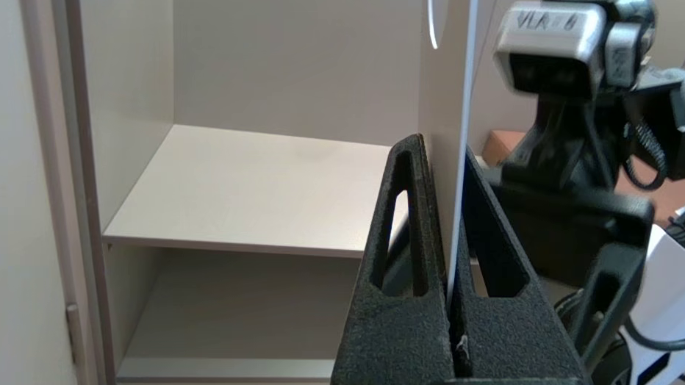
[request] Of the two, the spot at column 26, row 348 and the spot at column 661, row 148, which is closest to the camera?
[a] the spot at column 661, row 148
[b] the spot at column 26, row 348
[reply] [a] the spot at column 661, row 148
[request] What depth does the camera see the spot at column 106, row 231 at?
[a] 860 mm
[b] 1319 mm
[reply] [a] 860 mm
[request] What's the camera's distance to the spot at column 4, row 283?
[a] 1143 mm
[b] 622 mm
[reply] [b] 622 mm
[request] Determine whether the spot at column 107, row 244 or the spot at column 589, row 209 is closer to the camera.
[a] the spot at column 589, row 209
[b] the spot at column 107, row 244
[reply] [a] the spot at column 589, row 209
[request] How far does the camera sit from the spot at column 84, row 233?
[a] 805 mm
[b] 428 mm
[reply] [a] 805 mm
